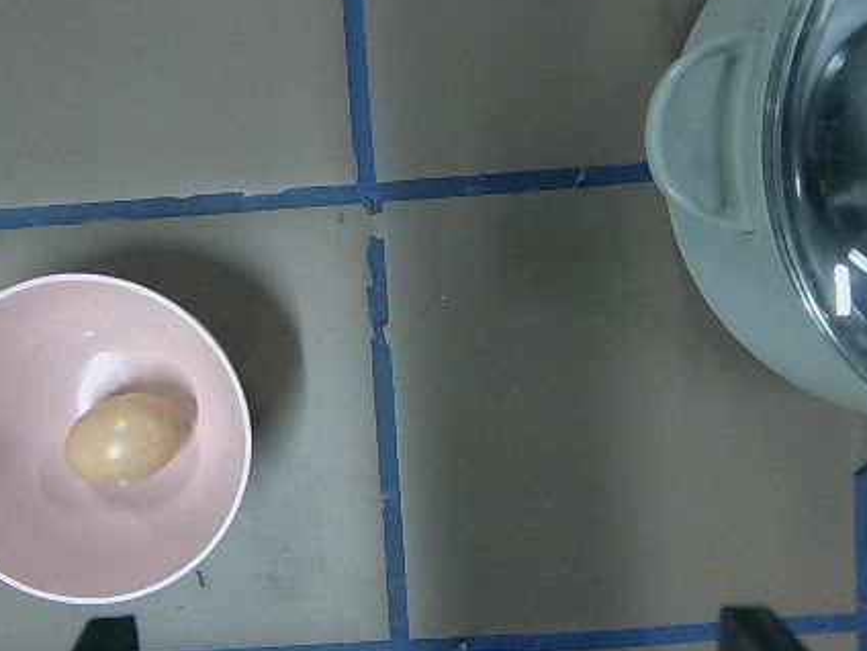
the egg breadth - 2 inches.
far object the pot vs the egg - The egg.
